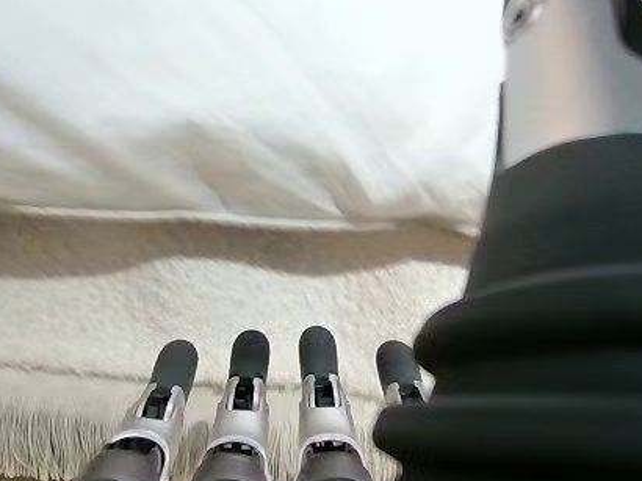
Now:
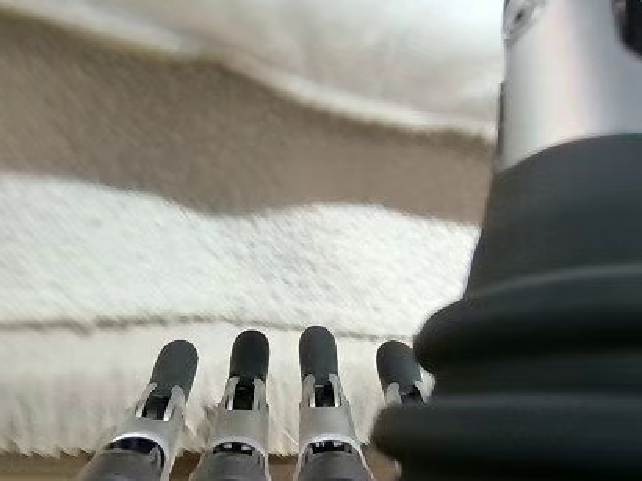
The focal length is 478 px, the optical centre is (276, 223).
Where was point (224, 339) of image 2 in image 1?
hidden
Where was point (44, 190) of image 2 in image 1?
[201, 272]
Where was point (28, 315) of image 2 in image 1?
hidden
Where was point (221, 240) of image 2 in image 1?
[336, 319]
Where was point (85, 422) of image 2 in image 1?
hidden
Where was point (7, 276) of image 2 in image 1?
hidden
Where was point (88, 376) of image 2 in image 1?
hidden
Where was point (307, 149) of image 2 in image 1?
[414, 245]
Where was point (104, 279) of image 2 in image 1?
hidden
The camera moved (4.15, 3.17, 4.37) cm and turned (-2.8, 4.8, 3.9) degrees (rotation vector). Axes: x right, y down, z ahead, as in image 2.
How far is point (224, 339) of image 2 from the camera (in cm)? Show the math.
Same point in image 1: hidden, so can't triangulate
Estimated depth ~ 23.4 cm
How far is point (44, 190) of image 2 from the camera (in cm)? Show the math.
Same point in image 1: (201, 272)
Lens distortion: small
Corrected for the turn = (201, 272) rotated by (2.8, -4.8, -3.9) degrees = (163, 256)
Disparity in x = 163 - 44 = 119 px
Pixels from centre = 163 - 276 = -113 px
Depth = (focal length * move right - pixels from centre * move ahead) / disparity = (478 * 4.15 - (-113) * 4.37) / 119 = (1983.7 - (-493.81)) / 119 = 2477.51 / 119 = 20.8 cm
